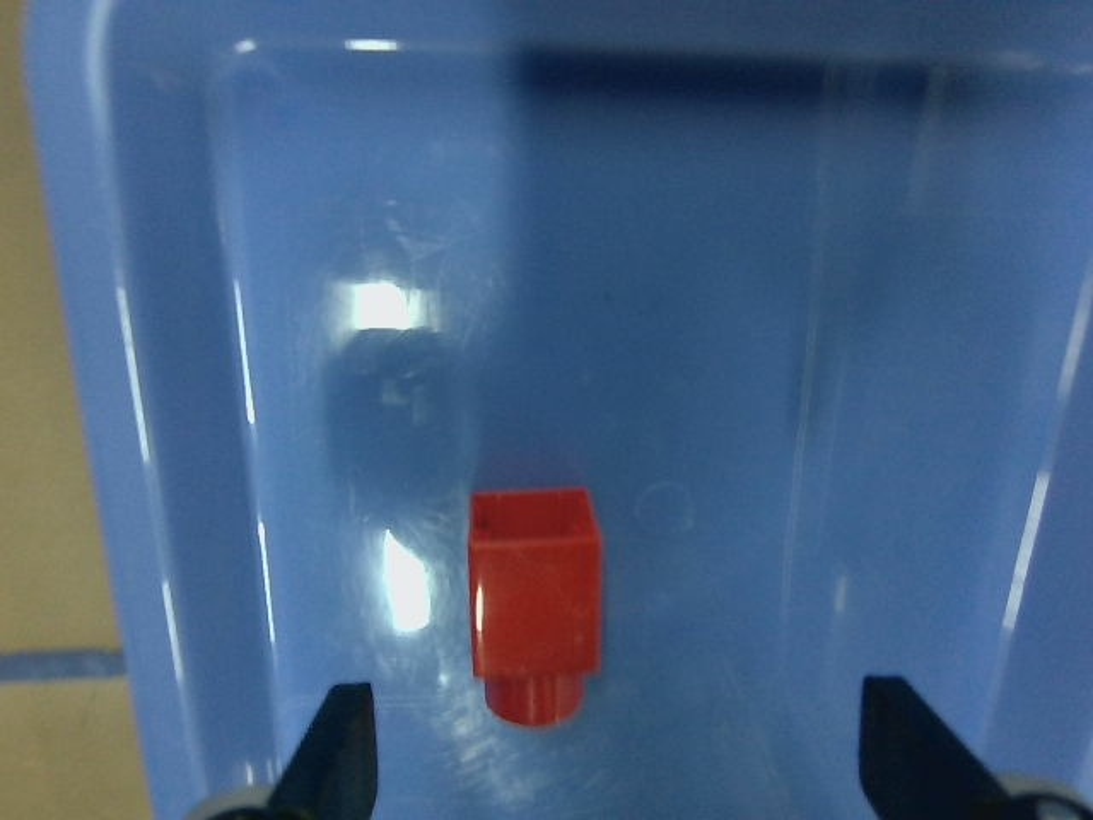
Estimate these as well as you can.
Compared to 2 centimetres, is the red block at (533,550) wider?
yes

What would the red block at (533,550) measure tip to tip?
My estimate is 6.0 centimetres.

